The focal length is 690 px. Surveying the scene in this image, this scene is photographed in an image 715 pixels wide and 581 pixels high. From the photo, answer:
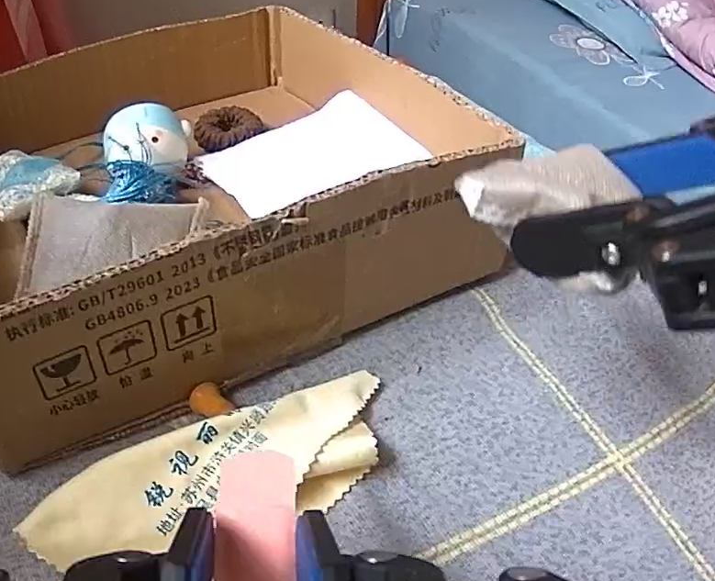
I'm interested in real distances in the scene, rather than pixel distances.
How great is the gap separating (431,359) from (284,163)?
0.13m

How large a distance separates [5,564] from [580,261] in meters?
0.21

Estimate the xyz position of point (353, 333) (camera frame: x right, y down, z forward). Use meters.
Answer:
(-0.002, 0.019, 0.300)

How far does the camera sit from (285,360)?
28.0 centimetres

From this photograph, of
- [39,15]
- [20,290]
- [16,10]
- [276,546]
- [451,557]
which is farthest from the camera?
[39,15]

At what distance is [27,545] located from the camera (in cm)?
19.3

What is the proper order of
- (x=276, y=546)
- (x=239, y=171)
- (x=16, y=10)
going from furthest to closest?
(x=16, y=10), (x=239, y=171), (x=276, y=546)

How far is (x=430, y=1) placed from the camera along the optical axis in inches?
42.46

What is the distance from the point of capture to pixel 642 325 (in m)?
0.32

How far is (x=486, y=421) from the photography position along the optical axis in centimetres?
27.1

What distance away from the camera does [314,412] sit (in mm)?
256

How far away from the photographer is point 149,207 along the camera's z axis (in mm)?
288

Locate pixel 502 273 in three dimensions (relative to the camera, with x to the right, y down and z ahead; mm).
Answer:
(73, -9, 341)

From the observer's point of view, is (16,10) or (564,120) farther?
(564,120)

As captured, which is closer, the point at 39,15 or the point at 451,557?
the point at 451,557

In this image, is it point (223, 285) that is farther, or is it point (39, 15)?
point (39, 15)

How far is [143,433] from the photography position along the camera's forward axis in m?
0.25

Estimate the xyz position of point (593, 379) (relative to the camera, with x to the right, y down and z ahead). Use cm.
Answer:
(10.7, 3.8, 29.3)

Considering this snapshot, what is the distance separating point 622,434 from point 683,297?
5.90 inches

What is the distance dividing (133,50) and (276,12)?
10.1 centimetres

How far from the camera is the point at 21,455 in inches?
8.83

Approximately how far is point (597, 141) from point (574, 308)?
562 millimetres

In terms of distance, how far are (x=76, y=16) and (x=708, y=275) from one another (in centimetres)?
120.5
